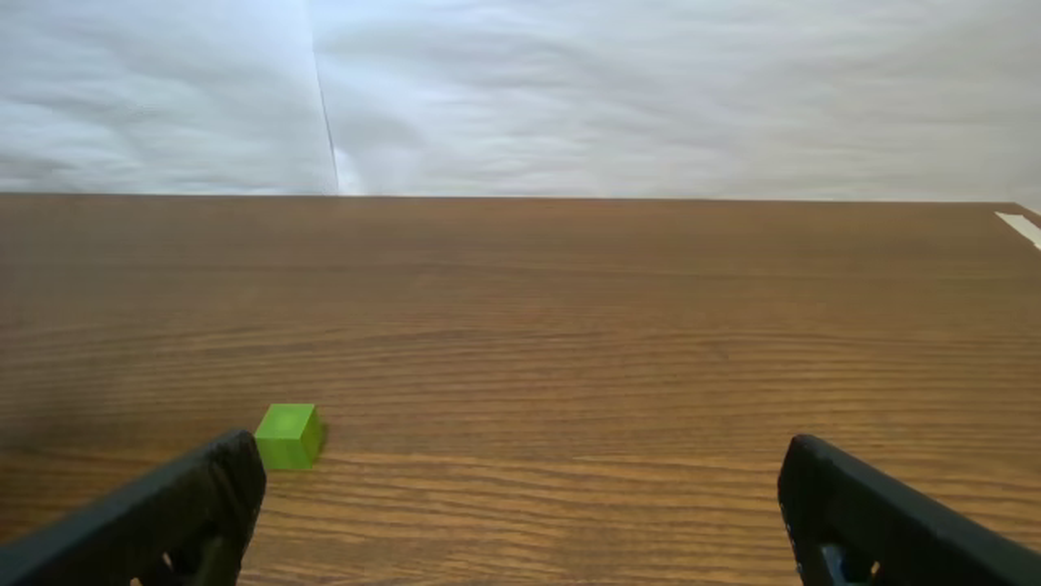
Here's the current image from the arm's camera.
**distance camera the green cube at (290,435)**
Looks like 28.7cm.

